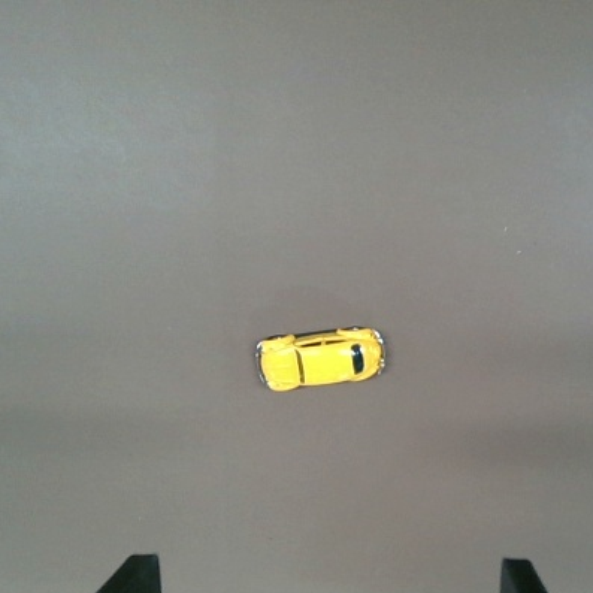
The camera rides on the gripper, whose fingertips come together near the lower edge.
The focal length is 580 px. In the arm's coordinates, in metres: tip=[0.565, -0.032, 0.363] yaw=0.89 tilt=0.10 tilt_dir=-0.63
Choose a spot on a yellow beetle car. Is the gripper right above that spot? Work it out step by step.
Yellow beetle car: pixel (335, 354)
Spot straight below the gripper: (355, 345)
Gap right in the image: about -0.016 m
Gap up in the image: about -0.007 m
Image right, in the arm's axes = (cos(yaw), sin(yaw)) = (cos(0.89), sin(0.89)) = (0.629, 0.777)
Image up, in the arm's axes = (-sin(yaw), cos(yaw)) = (-0.777, 0.629)
Move = gap right * image right + gap up * image up = -0.016 * (0.629, 0.777) + (-0.007) * (-0.777, 0.629) = (-0.005, -0.017) m
Target = tip + move = (0.565, -0.032) + (-0.005, -0.017) = (0.560, -0.049) m
Distance to move = sqrt((-0.005)^2 + (-0.017)^2) = 0.018 m
Lined up (within 0.02 m)? 0.018 < 0.02, so yes
